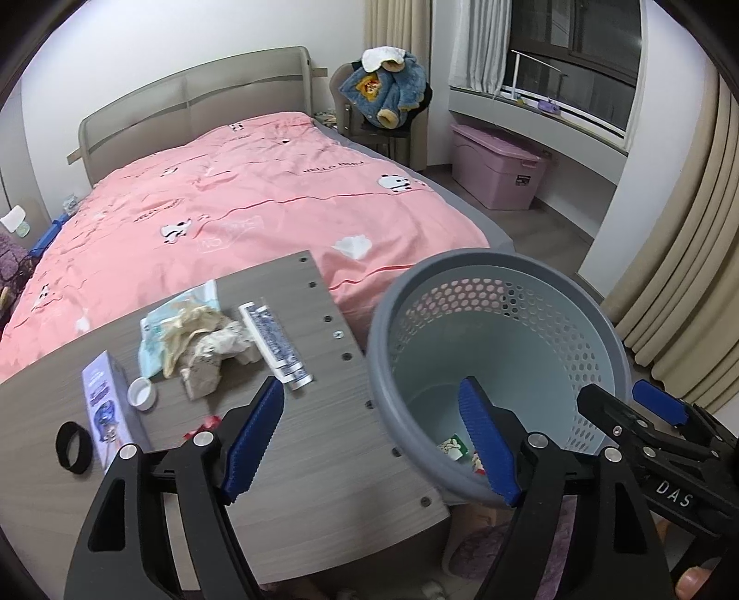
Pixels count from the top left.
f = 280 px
depth to point (246,156)	35.5 inches
depth at point (385,415)	7.3 inches
greater camera distance (point (524,109), point (293,330))	point (524,109)
point (519,93) compared to point (341,178), nearer	point (341,178)
point (478,110) depth estimate	59.2 inches
